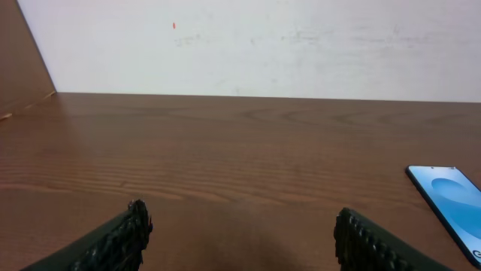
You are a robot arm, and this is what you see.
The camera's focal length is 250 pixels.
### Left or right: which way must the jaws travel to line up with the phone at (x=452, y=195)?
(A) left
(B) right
(B)

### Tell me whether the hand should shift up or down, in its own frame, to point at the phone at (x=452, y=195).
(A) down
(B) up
(A)

